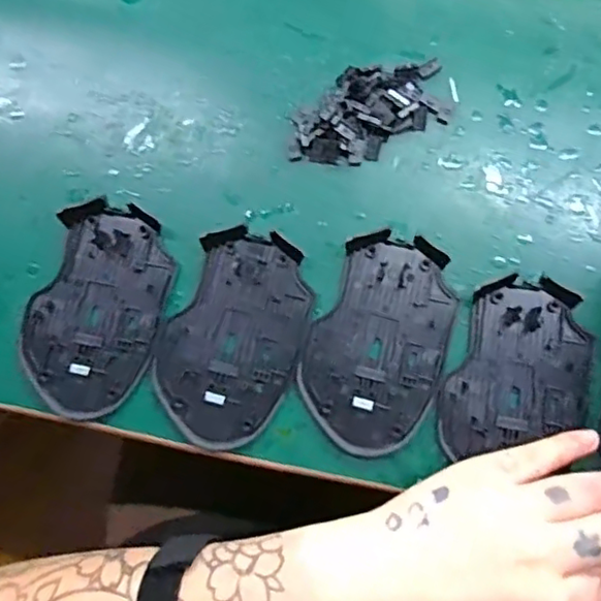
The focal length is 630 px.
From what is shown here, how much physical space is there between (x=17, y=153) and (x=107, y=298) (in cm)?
10.6

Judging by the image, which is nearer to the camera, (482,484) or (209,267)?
(482,484)

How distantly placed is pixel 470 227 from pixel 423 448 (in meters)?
0.123

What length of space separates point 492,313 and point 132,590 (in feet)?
0.741

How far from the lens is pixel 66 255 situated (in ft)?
1.175

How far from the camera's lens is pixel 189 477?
0.539 meters

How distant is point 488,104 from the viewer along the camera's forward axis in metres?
0.356

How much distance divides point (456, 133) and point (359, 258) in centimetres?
9.4

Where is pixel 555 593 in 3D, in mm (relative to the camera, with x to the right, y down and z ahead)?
(106, 121, 276)

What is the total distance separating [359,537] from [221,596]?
6.7 centimetres

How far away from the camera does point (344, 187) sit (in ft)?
1.173

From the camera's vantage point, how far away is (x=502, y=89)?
357mm

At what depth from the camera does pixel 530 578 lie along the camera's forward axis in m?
0.278

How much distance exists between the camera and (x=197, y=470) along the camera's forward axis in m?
0.541

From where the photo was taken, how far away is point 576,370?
33.9 centimetres

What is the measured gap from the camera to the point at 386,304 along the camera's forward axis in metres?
0.348

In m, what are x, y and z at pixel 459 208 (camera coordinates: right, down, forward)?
(0.090, -0.053, 0.352)

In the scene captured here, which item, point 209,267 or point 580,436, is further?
point 209,267

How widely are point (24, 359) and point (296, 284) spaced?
15.6 centimetres

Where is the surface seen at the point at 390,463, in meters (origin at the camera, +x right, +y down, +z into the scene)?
(0.048, 0.084, 0.341)
